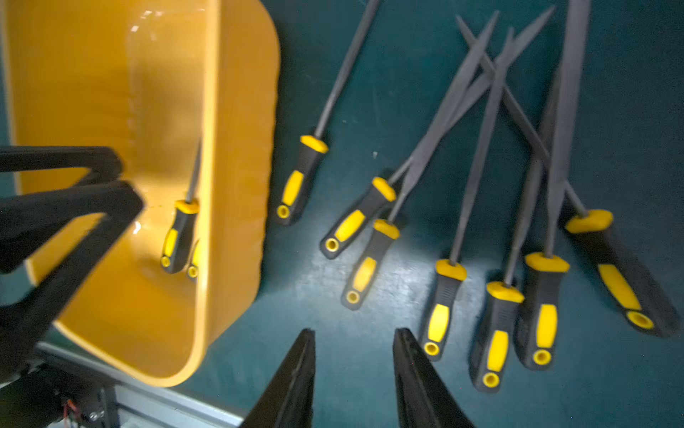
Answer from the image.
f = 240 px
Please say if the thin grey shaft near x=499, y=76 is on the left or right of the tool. right
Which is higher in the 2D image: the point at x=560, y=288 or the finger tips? the point at x=560, y=288
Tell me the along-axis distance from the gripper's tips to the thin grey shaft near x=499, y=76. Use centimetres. 8.7 cm
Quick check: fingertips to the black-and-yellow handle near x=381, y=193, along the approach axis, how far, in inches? 3.0 in
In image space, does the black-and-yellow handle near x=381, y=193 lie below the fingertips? nope
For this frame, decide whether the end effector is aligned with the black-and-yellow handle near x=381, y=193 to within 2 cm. nope
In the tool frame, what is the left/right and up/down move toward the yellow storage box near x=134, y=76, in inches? left: 7.1 in, up: 3.7 in
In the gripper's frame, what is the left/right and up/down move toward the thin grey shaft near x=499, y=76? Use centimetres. right: 8.6 cm, up: 9.1 cm
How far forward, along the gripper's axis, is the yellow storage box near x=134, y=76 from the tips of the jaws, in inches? 6.6 in
